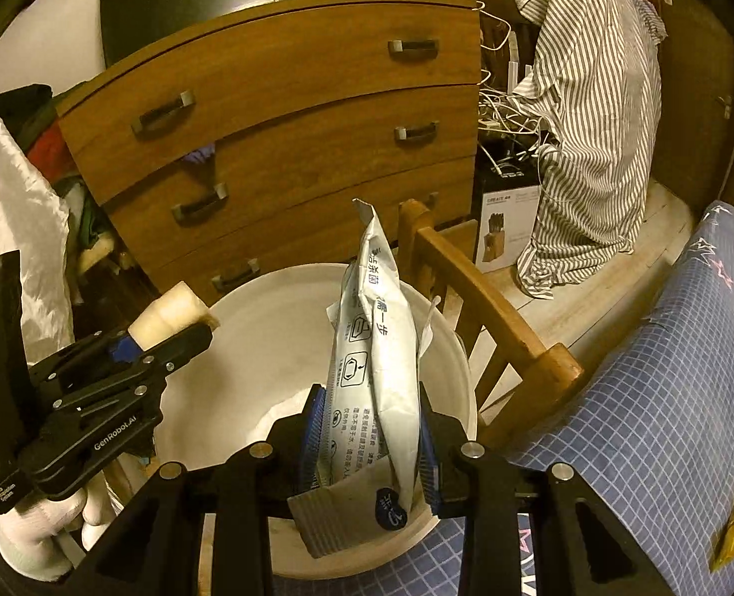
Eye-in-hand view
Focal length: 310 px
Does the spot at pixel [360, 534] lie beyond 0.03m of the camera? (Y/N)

Y

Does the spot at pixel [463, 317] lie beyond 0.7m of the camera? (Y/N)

N

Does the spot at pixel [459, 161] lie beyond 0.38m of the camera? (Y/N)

Y

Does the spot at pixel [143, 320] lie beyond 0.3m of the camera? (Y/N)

N

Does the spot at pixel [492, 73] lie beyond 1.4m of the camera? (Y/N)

N

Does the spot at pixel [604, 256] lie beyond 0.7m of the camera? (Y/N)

Y

